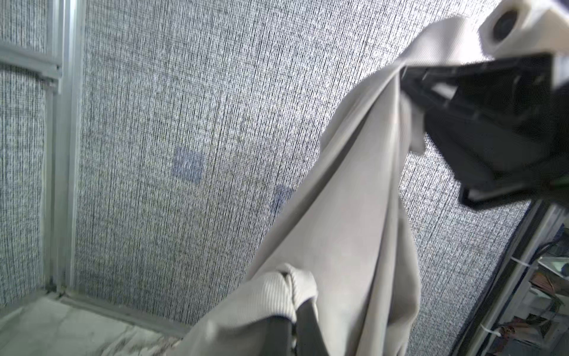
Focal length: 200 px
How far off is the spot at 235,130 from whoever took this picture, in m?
0.418 m.

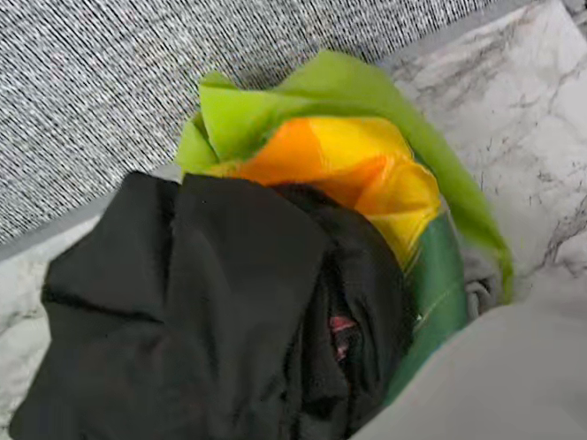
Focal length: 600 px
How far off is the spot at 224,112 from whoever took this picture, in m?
0.488 m.

